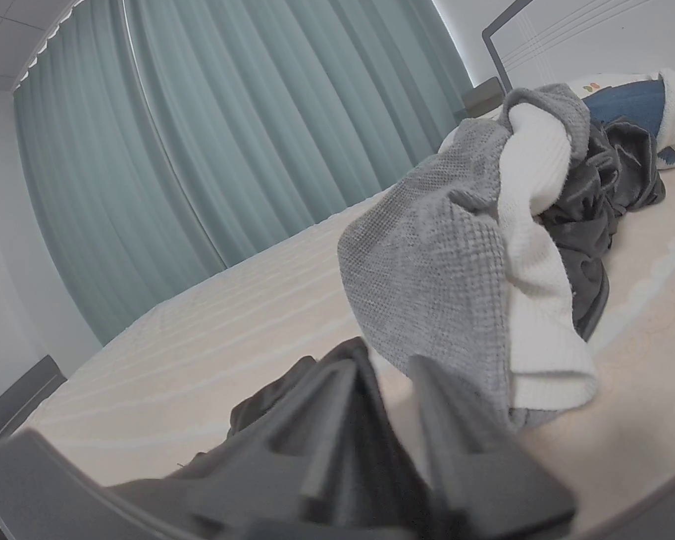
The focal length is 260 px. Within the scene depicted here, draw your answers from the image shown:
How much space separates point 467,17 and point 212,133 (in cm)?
144.4

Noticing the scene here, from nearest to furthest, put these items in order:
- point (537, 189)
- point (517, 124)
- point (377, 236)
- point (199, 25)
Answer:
1. point (537, 189)
2. point (517, 124)
3. point (377, 236)
4. point (199, 25)

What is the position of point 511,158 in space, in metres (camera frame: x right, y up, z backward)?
(0.085, 0.053, -0.100)

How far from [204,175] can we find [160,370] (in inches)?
48.55

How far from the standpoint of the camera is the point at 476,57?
34.51 inches

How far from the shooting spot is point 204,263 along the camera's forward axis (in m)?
1.498

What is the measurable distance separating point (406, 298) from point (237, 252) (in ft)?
4.791

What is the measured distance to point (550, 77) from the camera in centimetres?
54.7

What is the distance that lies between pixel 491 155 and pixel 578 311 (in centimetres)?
9.5

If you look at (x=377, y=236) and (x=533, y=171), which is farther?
(x=377, y=236)

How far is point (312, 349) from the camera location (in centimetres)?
23.8

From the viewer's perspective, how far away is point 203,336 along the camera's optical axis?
1.414ft

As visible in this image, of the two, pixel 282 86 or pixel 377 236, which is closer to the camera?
pixel 377 236

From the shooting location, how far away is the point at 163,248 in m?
1.478

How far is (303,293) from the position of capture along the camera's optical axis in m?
0.381

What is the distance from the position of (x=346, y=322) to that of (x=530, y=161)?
204 mm

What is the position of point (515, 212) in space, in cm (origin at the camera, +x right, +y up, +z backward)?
(7.3, 2.2, -8.8)

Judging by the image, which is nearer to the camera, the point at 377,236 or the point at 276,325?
the point at 377,236

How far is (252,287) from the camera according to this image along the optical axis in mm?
569

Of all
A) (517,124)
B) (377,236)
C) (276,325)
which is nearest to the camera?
(517,124)

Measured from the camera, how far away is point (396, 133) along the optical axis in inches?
47.22

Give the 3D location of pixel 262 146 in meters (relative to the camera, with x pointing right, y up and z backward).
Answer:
(-0.408, 0.626, -1.237)

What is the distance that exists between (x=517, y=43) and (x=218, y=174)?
5.070 feet
